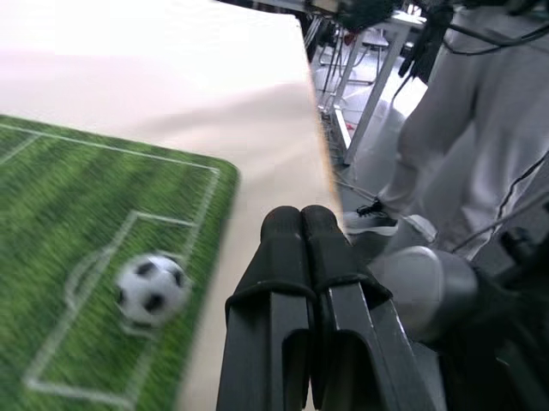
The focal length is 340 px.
Tell me whether the surface at (64, 265) is closer to the camera than the surface at (21, 329). -> Nope
closer one? the surface at (27, 109) / the surface at (141, 354) -> surface at (141, 354)
How far back from the lens is the surface at (214, 139) (inches)? Leave out the unit. -> 9.1
Depth estimate for the surface at (278, 177), please. Answer in inches. Leave out the unit. -> 8.2
please estimate depth for the surface at (50, 303)
Answer in inches. Leave out the unit. -> 4.8
